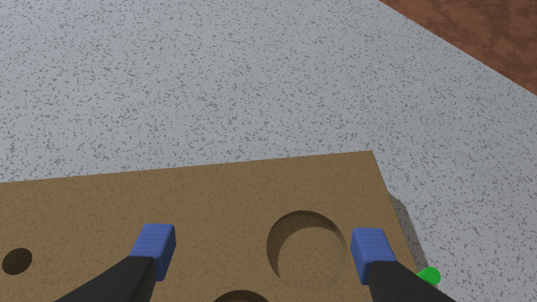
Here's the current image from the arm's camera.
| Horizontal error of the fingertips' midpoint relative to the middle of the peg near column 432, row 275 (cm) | 6.8 |
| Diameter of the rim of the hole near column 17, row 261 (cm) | 1.1 |
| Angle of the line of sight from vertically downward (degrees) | 34 |
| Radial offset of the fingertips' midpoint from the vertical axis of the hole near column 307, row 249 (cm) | 3.4 |
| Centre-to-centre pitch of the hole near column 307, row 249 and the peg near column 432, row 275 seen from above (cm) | 4.4 |
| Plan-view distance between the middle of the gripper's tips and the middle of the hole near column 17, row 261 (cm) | 9.5 |
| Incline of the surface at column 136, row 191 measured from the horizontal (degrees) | 0 |
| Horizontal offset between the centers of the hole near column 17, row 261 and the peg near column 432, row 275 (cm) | 16.3 |
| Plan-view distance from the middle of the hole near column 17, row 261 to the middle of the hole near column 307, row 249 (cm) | 12.4 |
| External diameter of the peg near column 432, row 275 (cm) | 0.6 |
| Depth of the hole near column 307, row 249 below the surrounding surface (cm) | 0.6 |
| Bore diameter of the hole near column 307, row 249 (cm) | 3.9 |
